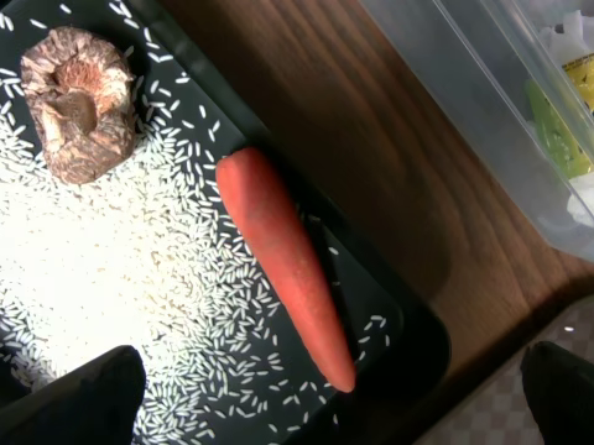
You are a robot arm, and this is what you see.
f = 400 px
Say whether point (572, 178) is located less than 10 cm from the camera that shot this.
no
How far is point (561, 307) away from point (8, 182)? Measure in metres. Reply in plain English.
The 3D distance between point (561, 307) and point (8, 182) comes to 0.314 m.
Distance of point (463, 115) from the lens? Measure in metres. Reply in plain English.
Point (463, 115) sits 0.199 m from the camera.
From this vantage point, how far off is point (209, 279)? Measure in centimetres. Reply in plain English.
The distance between the lens and point (209, 279) is 21.3 cm.
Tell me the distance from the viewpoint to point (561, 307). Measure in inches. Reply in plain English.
The estimated depth of point (561, 307) from the camera is 9.5 in.
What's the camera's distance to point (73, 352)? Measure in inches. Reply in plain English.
Along the camera's viewing axis, point (73, 352) is 8.5 in out.
